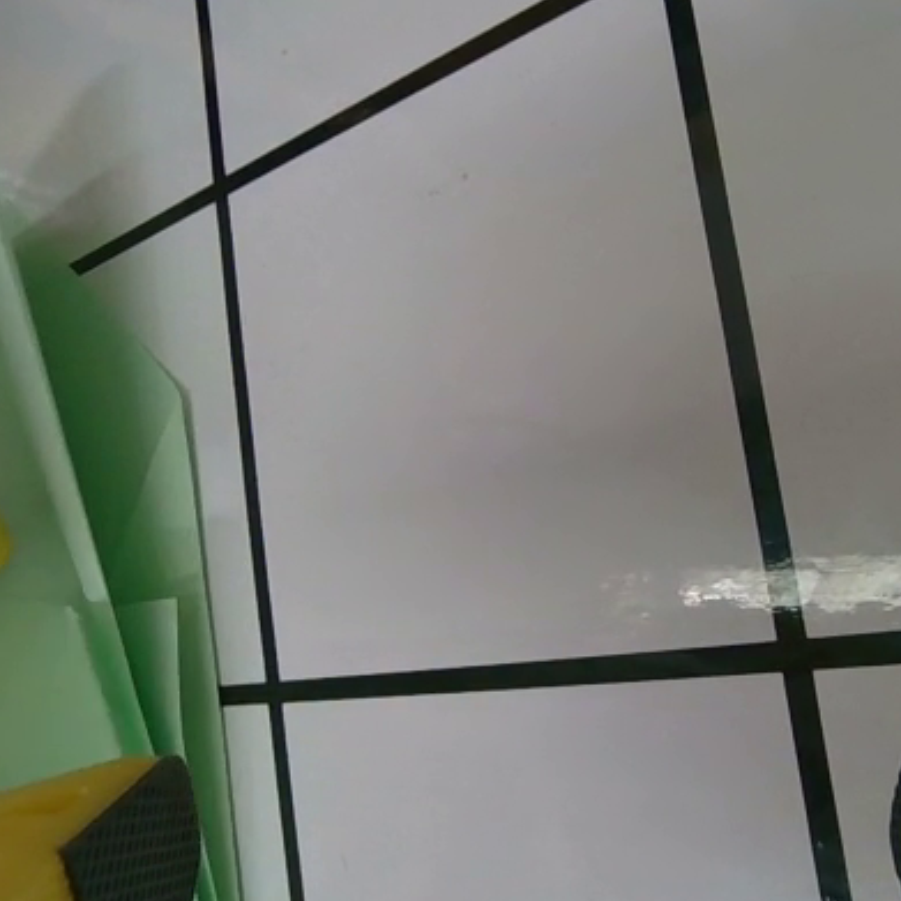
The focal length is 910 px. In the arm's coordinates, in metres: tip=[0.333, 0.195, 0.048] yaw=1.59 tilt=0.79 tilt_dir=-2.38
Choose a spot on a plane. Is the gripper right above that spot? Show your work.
Plane: at (42, 521)
Spot straight below the gripper: (698, 734)
Error right in the image ≈ -0.147 m
Error up in the image ≈ 0.033 m
Image right, in the arm's axes = (cos(yaw), sin(yaw)) = (cos(1.59), sin(1.59)) = (-0.019, 1.000)
Image up, in the arm's axes = (-sin(yaw), cos(yaw)) = (-1.000, -0.019)
Move = error right × image right + error up × image up = -0.147 × (-0.019, 1.000) + 0.033 × (-1.000, -0.019) = (-0.030, -0.148) m
Target = tip + move = (0.333, 0.195) + (-0.030, -0.148) = (0.303, 0.047) m
Distance to move = √((-0.030)² + (-0.148)²) = 0.151 m
Lined up (within 0.02 m)? 0.151 ≥ 0.02, so no
